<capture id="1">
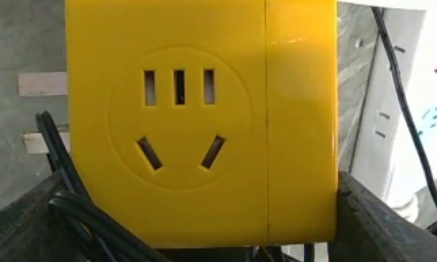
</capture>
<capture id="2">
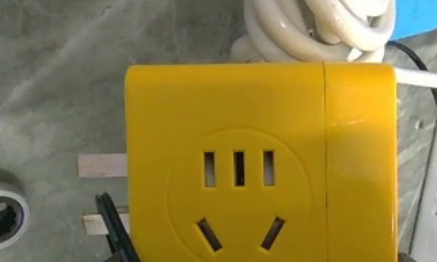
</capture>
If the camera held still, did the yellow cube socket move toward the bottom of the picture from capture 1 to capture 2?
Yes.
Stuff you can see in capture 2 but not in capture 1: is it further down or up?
Up.
